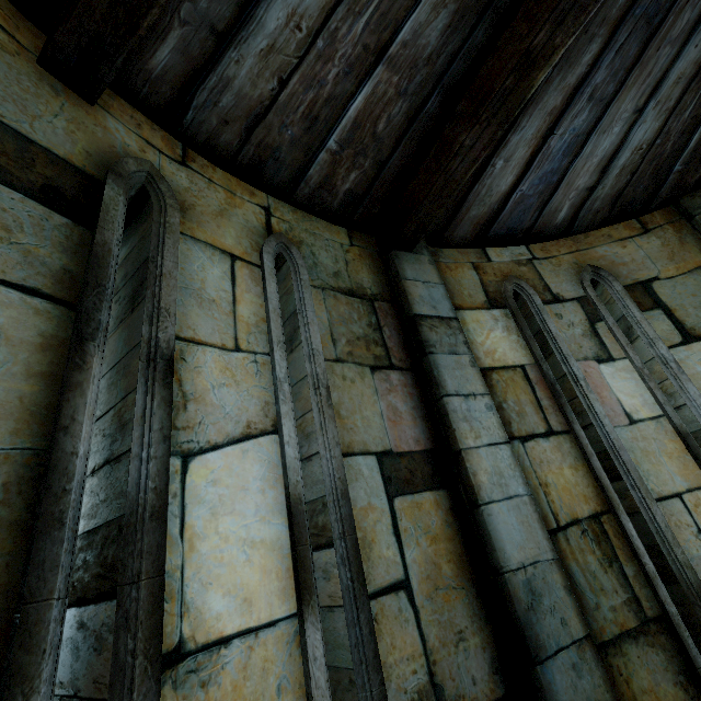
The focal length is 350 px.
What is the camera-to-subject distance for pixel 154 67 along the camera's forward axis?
197 cm

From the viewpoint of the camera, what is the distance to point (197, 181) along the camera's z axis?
90.0 inches

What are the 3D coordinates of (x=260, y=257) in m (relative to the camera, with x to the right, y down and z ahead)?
(-0.61, -0.62, 2.36)

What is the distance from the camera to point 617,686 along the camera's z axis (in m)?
2.05

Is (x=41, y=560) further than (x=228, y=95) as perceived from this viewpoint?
No

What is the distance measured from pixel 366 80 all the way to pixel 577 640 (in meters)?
3.57

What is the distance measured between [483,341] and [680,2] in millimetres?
2488

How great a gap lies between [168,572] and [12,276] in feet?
3.76

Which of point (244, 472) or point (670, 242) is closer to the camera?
point (244, 472)

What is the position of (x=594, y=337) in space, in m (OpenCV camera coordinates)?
(2.38, -0.12, 3.42)

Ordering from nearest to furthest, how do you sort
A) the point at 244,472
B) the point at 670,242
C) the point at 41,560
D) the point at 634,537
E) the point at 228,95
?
the point at 41,560, the point at 244,472, the point at 228,95, the point at 634,537, the point at 670,242

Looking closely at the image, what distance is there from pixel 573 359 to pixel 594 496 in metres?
1.19

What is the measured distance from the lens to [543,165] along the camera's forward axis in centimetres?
309

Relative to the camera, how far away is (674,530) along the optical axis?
2.61 m

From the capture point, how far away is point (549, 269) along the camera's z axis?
12.6 ft

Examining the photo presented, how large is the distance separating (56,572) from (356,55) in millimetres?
2774

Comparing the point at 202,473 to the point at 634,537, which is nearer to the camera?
the point at 202,473

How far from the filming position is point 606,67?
2.46 m

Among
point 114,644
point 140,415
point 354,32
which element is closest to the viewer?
point 114,644

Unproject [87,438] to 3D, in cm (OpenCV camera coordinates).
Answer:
(-90, 30, 119)

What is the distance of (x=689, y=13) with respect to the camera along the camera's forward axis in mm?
2273

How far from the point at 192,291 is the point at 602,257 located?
4.18 metres

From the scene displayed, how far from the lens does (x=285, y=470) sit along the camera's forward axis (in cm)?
169
